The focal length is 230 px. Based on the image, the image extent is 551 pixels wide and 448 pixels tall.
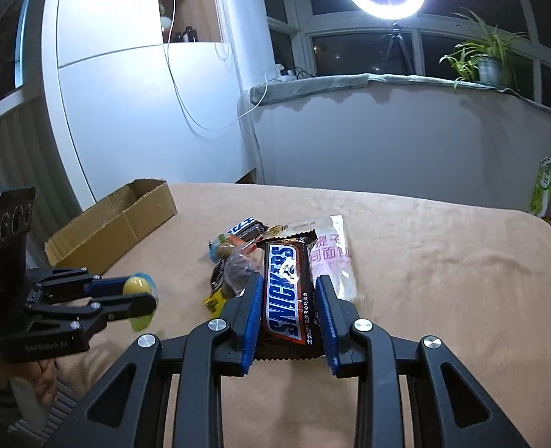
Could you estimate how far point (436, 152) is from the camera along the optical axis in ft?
1.896

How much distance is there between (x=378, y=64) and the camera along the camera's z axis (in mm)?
1072

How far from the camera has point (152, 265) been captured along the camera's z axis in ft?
0.951

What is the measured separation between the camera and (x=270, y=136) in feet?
2.721

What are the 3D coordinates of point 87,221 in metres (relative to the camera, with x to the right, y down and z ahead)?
(-0.398, -0.004, 0.378)

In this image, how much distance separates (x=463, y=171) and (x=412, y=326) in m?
0.680

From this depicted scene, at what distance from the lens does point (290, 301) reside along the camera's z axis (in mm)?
109

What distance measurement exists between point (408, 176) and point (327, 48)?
42.40 inches

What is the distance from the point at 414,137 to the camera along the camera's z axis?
591 millimetres

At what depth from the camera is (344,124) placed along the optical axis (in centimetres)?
68.1

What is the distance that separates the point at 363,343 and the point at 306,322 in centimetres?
3.6

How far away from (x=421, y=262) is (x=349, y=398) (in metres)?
0.159

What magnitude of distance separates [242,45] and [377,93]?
545 millimetres

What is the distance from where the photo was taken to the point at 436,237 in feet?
0.770

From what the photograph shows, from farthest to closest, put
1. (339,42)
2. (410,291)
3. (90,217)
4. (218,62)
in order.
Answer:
(339,42) > (218,62) > (90,217) > (410,291)

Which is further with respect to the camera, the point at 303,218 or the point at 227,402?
the point at 303,218

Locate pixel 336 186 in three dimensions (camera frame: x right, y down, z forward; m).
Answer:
(0.220, -0.133, 0.814)

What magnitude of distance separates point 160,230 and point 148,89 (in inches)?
15.27

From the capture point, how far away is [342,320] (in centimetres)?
8.1

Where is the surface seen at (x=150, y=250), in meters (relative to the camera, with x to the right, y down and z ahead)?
(-0.194, 0.040, 0.323)

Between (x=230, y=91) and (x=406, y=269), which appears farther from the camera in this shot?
(x=230, y=91)

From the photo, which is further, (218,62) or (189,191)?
(218,62)

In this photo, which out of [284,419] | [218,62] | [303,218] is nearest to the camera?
[284,419]
